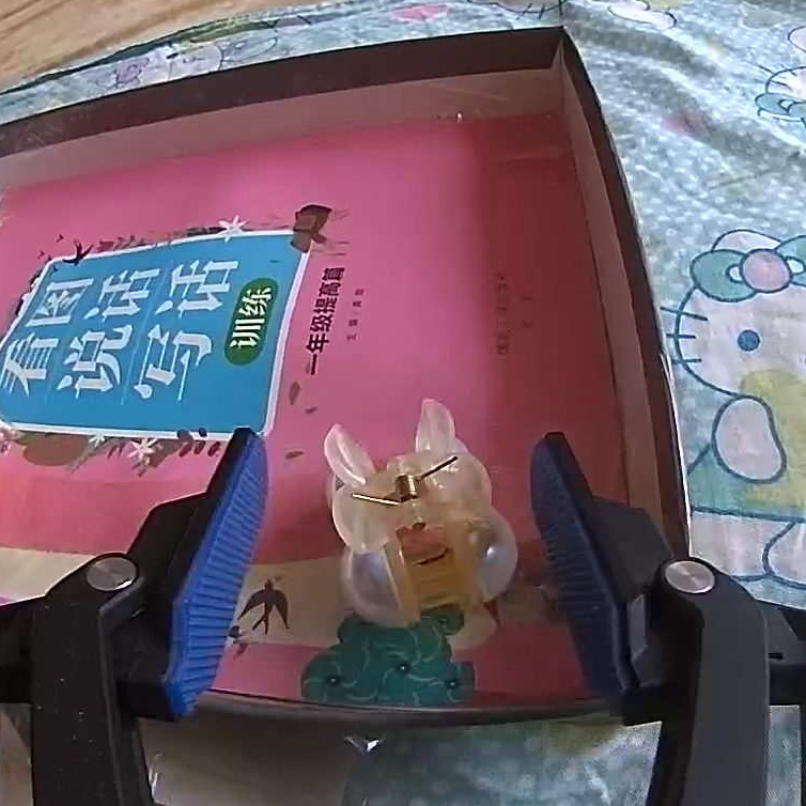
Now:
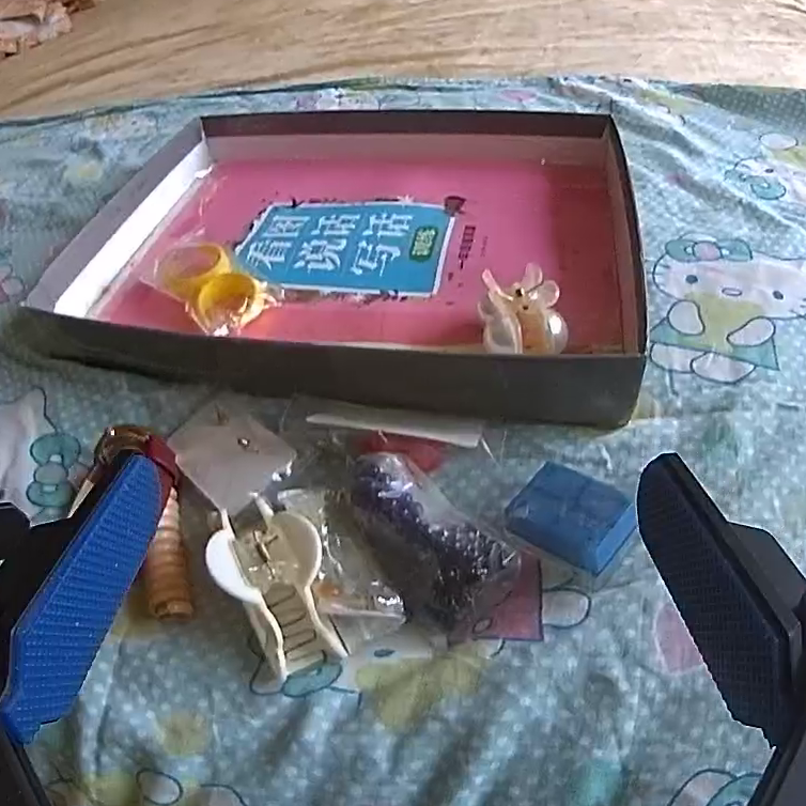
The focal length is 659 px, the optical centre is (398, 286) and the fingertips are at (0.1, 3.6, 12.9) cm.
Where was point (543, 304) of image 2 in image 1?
[454, 502]
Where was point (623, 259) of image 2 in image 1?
[618, 314]
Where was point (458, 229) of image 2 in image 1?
[311, 279]
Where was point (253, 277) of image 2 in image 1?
out of view
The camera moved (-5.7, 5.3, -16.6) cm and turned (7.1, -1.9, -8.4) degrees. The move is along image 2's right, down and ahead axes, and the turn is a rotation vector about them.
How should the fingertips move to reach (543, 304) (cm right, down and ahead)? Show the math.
Match in image 1: (454, 502)
Lens distortion: small
Without the rotation = (454, 502) rotated by (-7.1, 1.9, 8.4) degrees = (439, 605)
Disparity in y = 605 - 304 = 301 px
Pixels from centre = 605 - 286 = 319 px
Depth = (focal length · move down - pixels from centre · move ahead) / disparity = (659 · 5.3 - 319 · (-16.6)) / 301 = (3492.7 - (-5295.4)) / 301 = 8788.1 / 301 = 29.2 cm
Right of the camera ≈ 6.6 cm
Down from the camera ≈ 0.8 cm
Offset = (right, down, depth) - fingertips = (6.6, 0.8, 29.2) - (0.1, 3.6, 12.9) = (6.5, -2.8, 16.3) cm
Between the fingers? no
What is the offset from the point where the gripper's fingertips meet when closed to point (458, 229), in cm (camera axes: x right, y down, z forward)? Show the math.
Match in image 1: (311, 279)
Lens distortion: small
Without the rotation = (311, 279) rotated by (-7.1, 1.9, 8.4) degrees = (329, 349)
Disparity in x = 329 - 458 = -129 px
Pixels from centre = 329 - 398 = -69 px
Depth = (focal length · move right - pixels from centre · move ahead) / disparity = (659 · (-5.7) - (-69) · (-16.6)) / (-129) = (-3756.3 - 1145.4) / (-129) = -4901.7 / (-129) = 38.0 cm
Right of the camera = (x - centre x) · depth / focal length = (458 - 398) · 38.0 / 659 = 3.5 cm
Down from the camera = (y - centre y) · depth / focal length = (229 - 286) · 38.0 / 659 = -3.3 cm
Offset = (right, down, depth) - fingertips = (3.5, -3.3, 38.0) - (0.1, 3.6, 12.9) = (3.4, -6.9, 25.1) cm
Between the fingers? no
